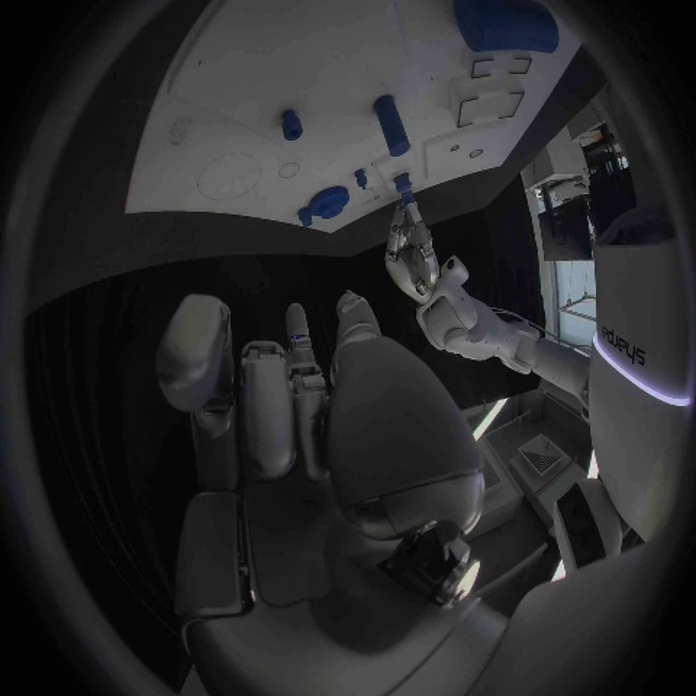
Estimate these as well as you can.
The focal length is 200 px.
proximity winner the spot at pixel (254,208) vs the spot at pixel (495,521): The spot at pixel (254,208)
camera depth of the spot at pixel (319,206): 9.9 inches
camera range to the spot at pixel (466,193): 15.2 inches
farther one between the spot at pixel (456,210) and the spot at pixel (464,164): The spot at pixel (456,210)
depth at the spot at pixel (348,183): 9.4 inches
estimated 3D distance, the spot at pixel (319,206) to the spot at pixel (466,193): 16.0 inches
